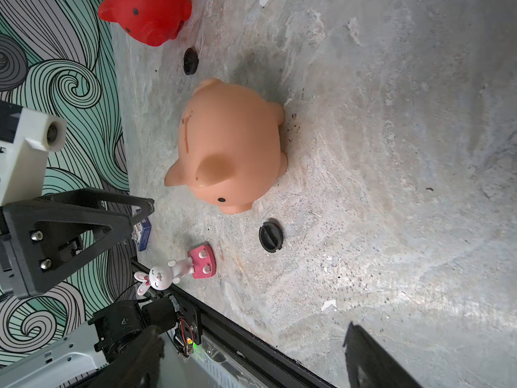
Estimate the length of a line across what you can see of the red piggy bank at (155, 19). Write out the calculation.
Physical span ≈ 12.3 cm
Endpoints: (101, 19), (188, 19)
Apparent span = 188 − 101 = 87 px
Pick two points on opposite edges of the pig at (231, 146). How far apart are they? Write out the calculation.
Physical span ≈ 10.5 cm
Endpoints: (206, 201), (257, 93)
Apparent span = √((257 − 206)² + (201 − 93)²) = 119 px
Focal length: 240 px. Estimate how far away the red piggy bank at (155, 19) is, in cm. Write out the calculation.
Distance = focal length × physical span / apparent span = 240 × 12.3 / 87 = 33.9 cm
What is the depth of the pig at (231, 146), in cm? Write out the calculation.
Distance = focal length × physical span / apparent span = 240 × 10.5 / 119 = 21.2 cm
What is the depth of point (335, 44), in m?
0.218
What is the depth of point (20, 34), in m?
0.567
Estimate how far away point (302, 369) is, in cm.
27.9
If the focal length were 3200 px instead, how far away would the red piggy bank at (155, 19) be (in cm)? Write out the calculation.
Distance = focal length × physical span / apparent span = 3200 × 12.3 / 87 = 452.4 cm
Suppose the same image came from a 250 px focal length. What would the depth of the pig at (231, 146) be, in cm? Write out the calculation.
Distance = focal length × physical span / apparent span = 250 × 10.5 / 119 = 22.1 cm
